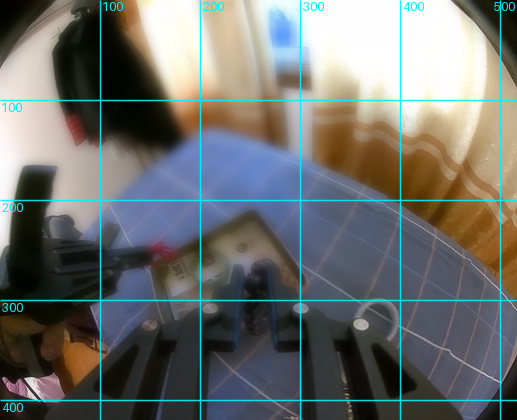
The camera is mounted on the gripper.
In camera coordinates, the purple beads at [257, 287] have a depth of 11.2 centimetres.
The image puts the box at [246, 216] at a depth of 31.6 centimetres.
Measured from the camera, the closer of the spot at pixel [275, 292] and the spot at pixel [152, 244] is the spot at pixel [275, 292].
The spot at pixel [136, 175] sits 138.8 centimetres from the camera.
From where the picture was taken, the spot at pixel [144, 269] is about 32.6 centimetres away.
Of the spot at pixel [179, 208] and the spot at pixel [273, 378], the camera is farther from the spot at pixel [179, 208].
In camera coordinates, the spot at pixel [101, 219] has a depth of 44.0 centimetres.
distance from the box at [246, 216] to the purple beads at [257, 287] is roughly 20.9 centimetres
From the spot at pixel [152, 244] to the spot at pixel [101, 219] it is 24.7 centimetres.
